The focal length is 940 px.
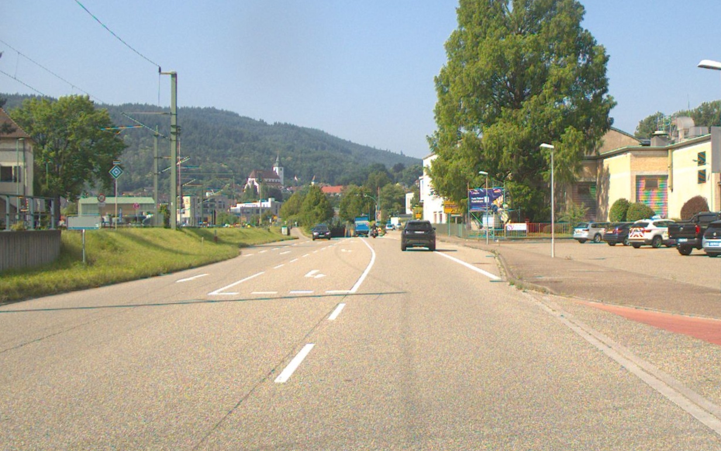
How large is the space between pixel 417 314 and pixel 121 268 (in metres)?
16.6

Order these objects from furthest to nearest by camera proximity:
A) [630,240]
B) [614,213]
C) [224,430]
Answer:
[614,213]
[630,240]
[224,430]

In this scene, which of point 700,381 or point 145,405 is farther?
point 700,381

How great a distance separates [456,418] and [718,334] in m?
6.68

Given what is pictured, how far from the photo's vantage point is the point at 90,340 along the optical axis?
12966 millimetres

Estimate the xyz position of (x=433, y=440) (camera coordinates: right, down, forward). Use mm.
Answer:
(529, 1482, 6812)

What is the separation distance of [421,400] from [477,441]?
1717mm

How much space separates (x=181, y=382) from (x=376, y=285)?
14.3 metres

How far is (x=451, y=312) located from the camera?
16308 mm

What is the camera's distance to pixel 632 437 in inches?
266

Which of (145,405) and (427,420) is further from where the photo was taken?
(145,405)

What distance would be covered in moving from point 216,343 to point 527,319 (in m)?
5.34

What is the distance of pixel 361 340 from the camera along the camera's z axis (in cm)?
1258

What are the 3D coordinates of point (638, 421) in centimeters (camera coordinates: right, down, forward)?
(221, 149, 737)

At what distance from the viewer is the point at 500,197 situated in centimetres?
7566

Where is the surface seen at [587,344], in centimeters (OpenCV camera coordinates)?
(297, 148, 1215)

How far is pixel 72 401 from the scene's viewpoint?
831 centimetres

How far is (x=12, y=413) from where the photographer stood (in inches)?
310

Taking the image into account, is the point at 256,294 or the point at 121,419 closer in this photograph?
the point at 121,419

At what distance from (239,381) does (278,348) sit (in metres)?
2.55

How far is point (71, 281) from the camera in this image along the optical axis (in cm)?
2383

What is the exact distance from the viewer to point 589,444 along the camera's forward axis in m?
6.60

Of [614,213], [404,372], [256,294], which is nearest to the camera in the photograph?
[404,372]
